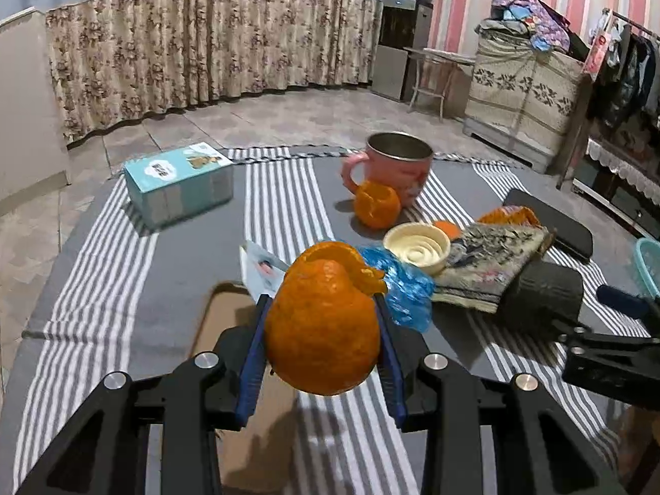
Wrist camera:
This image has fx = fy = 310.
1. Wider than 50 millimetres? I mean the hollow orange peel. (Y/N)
N
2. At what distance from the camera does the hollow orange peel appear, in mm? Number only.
86
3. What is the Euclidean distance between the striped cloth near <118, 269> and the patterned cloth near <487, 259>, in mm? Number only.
320
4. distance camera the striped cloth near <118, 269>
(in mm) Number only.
233
